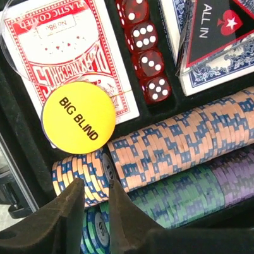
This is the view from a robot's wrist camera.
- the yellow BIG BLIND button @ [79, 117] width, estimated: 47 mm
